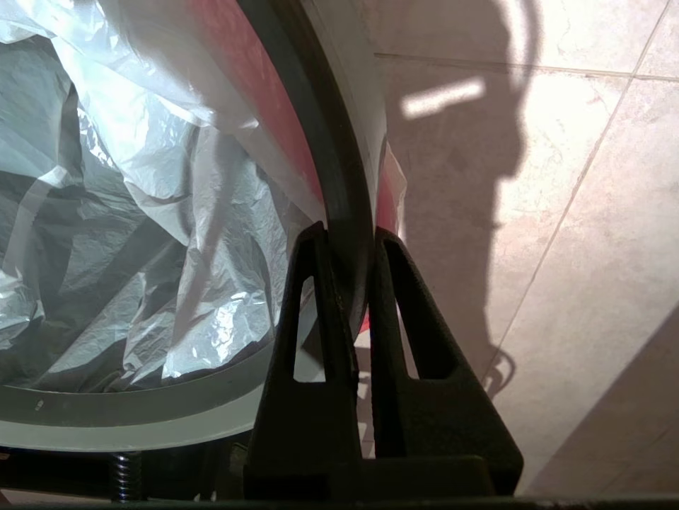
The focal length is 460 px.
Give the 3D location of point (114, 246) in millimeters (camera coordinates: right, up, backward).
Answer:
(-107, 4, -210)

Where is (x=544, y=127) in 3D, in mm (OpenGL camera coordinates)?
(179, 112, -413)

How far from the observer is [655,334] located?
0.573 m

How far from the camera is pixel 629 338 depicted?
0.578m

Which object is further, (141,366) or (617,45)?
(617,45)

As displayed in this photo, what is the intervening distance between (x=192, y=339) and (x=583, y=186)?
409mm

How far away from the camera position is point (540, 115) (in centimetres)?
40.7

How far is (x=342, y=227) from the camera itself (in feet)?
0.360

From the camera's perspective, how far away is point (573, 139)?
42.2 cm

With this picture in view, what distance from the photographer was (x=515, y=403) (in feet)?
2.152

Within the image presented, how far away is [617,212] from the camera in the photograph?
0.471m

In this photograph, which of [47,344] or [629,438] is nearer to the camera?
[47,344]

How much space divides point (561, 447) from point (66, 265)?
75.8cm

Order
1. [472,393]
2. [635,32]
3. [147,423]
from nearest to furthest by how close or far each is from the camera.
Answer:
1. [472,393]
2. [147,423]
3. [635,32]

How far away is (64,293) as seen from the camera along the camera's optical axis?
8.23 inches

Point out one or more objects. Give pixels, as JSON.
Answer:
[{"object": "hoop", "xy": [71, 418]}]

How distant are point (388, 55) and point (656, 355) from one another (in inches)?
20.12

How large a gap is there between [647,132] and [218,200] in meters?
0.413
